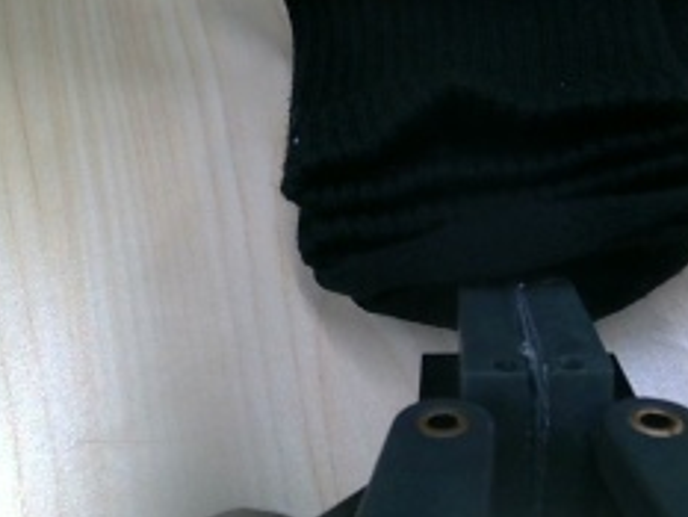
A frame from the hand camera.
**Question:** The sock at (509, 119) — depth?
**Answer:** Approximately 93 millimeters.

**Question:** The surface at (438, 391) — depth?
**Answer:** Approximately 79 millimeters.

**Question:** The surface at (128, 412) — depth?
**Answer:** Approximately 129 millimeters.

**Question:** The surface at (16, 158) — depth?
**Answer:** Approximately 169 millimeters.

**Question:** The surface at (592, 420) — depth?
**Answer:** Approximately 69 millimeters.

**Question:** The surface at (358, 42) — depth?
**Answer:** Approximately 113 millimeters.

